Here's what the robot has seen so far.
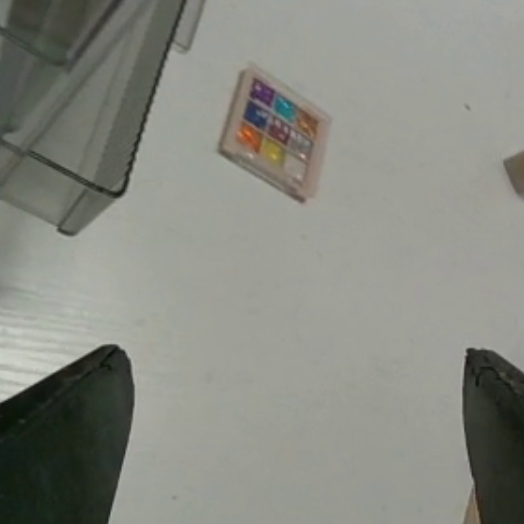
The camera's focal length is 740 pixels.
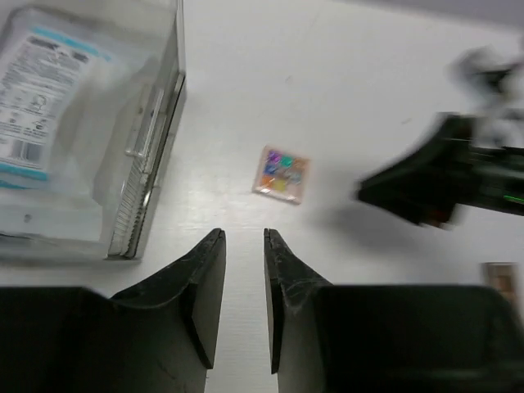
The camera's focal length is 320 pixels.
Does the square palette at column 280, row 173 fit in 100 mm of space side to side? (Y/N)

Y

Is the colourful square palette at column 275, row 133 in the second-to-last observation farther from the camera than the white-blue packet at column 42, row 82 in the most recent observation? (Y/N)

Y

